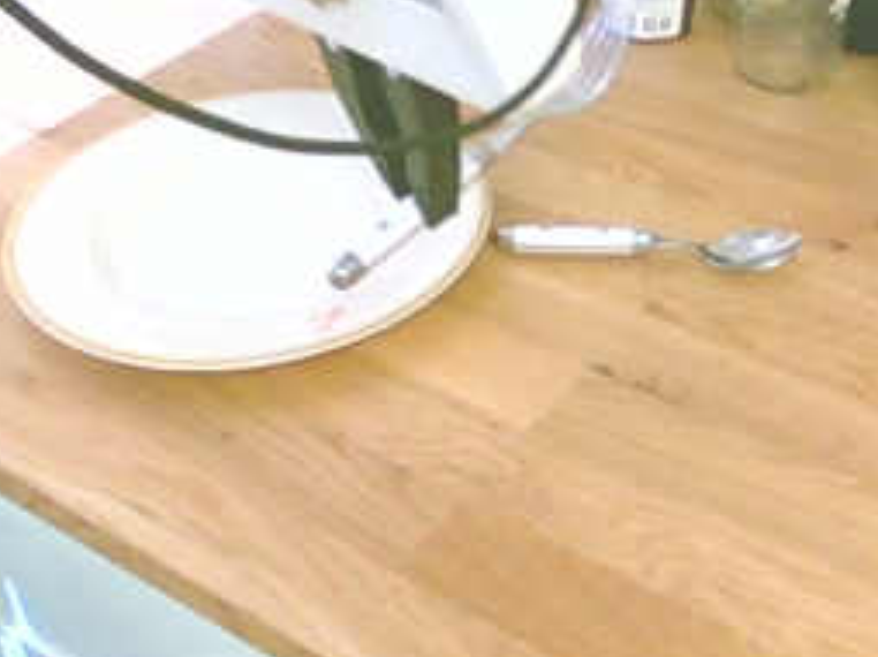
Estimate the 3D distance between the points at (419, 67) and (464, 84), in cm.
2.4
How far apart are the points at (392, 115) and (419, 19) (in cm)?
8.4
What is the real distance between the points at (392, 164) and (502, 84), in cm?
12.4
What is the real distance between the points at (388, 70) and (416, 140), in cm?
3.2
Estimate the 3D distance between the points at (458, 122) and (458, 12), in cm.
9.5
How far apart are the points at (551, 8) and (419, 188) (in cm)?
14.7
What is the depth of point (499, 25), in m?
0.446
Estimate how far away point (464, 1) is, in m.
0.460
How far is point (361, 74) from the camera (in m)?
0.555
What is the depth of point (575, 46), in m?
0.470
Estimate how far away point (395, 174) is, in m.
0.588
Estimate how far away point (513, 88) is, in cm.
46.9
